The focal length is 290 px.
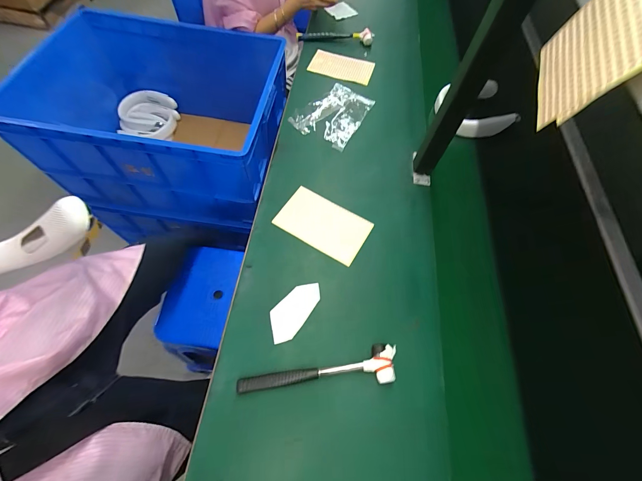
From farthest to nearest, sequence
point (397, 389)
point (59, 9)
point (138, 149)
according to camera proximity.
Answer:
point (59, 9), point (138, 149), point (397, 389)

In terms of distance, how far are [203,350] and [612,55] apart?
0.90 metres

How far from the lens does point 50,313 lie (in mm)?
380

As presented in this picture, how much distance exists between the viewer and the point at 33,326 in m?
0.36

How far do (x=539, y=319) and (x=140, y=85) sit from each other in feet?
4.88

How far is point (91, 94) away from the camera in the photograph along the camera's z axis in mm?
1067

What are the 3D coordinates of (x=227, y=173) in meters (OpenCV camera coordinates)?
(-0.251, -0.181, 0.776)

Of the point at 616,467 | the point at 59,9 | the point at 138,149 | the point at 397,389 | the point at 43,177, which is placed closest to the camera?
the point at 397,389

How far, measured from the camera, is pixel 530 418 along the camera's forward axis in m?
0.60

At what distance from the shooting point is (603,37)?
255mm

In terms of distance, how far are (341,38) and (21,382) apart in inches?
42.32

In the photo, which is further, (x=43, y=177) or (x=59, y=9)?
(x=59, y=9)

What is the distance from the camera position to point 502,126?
76.8 centimetres

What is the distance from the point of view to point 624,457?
51.7 centimetres

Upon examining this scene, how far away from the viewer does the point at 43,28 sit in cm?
186.4

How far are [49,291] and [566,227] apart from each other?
929 mm

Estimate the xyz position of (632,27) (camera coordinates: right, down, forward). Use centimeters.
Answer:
(25.3, -17.4, 23.5)

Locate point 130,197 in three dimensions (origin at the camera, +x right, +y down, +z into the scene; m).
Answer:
(-0.629, -0.141, 0.955)

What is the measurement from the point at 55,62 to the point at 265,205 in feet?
3.43

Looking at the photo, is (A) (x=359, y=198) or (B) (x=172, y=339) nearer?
(A) (x=359, y=198)

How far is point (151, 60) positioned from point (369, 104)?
0.83m

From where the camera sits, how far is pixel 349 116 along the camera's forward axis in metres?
0.77

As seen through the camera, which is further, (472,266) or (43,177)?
(43,177)
